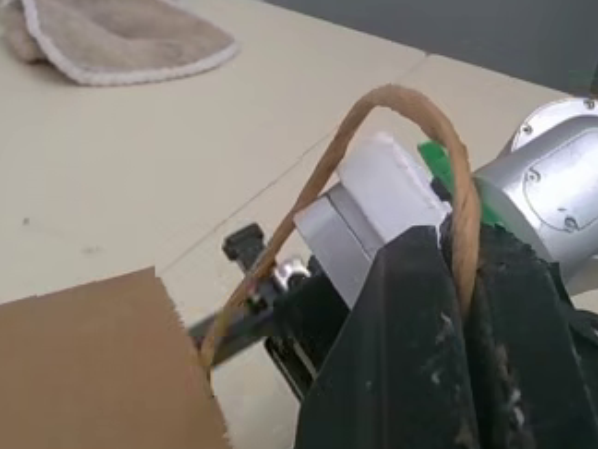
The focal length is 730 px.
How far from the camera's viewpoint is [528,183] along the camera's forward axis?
0.212 meters

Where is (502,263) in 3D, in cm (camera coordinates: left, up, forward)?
(-2.2, -0.4, 7.7)

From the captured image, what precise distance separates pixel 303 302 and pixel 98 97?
0.448m

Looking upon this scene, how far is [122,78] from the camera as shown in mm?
628

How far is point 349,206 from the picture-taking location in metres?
0.174

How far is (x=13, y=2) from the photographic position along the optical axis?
2.225 ft

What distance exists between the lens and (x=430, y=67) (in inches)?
30.19

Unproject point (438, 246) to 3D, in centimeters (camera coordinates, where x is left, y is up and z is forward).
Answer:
(-1.6, -0.2, 8.0)

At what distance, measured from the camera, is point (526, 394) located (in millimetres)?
60

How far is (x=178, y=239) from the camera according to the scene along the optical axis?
457 millimetres

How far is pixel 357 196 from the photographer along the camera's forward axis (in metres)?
0.173

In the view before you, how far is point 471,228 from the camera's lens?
8.2cm

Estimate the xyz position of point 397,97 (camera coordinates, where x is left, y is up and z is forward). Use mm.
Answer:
(-16, 20, 114)
